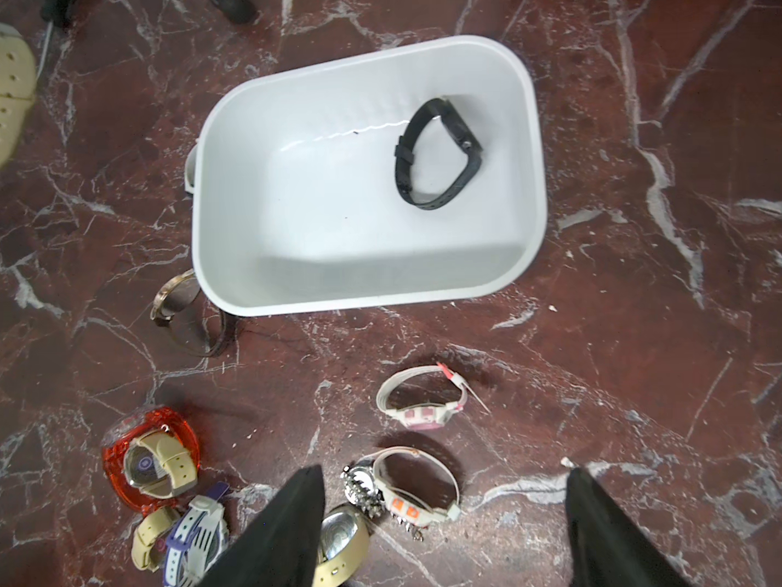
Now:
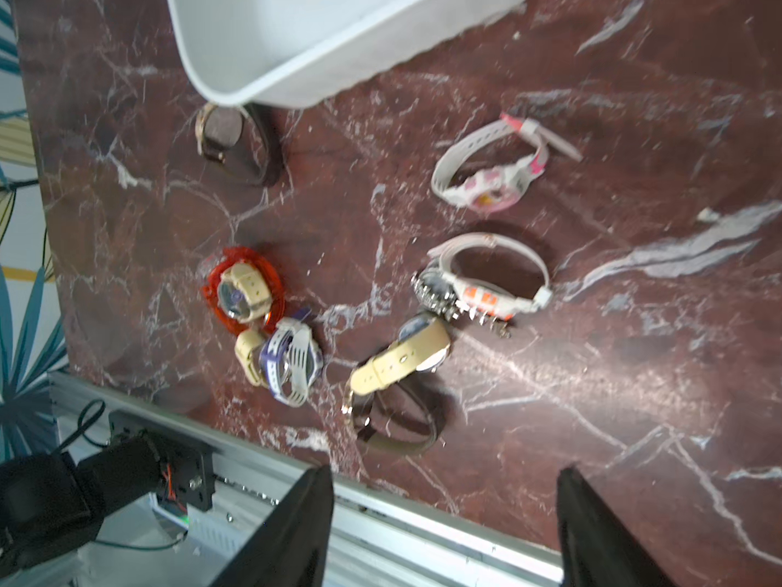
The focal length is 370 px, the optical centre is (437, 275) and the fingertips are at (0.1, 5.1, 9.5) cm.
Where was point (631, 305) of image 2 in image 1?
[516, 522]
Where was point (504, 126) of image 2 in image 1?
[439, 370]
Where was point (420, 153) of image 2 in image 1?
[367, 364]
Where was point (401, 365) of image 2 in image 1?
[332, 578]
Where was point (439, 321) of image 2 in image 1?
[362, 517]
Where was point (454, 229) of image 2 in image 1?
[386, 433]
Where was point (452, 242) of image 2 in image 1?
[385, 450]
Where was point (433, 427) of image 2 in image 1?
out of view
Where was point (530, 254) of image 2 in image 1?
[446, 470]
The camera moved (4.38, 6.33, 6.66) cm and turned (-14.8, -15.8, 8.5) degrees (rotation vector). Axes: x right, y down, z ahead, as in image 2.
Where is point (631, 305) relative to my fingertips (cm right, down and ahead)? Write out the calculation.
Same point in image 1: (516, 522)
Lens distortion: small, but non-square pixels can throw off triangulation
Depth by eye ≈ 19.7 cm
Right of the camera = (x − centre x) × depth / focal length = (631 − 437) × 19.7 / 370 = 10.3 cm
Down from the camera = (y − centre y) × depth / focal length = (305 − 275) × 19.7 / 370 = 1.6 cm
Offset = (right, down, depth) − fingertips = (10.3, 1.6, 19.7) − (0.1, 5.1, 9.5) = (10.2, -3.5, 10.2) cm
Would the fingertips close on that exact spot? no
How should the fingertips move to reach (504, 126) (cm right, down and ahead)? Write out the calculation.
Same point in image 1: (439, 370)
Lens distortion: small, but non-square pixels can throw off triangulation
Depth by eye ≈ 20.2 cm
Right of the camera ≈ 3.7 cm
Down from the camera ≈ -7.6 cm
Offset = (right, down, depth) − fingertips = (3.7, -7.6, 20.2) − (0.1, 5.1, 9.5) = (3.6, -12.7, 10.7) cm
Would the fingertips close on that exact spot? no
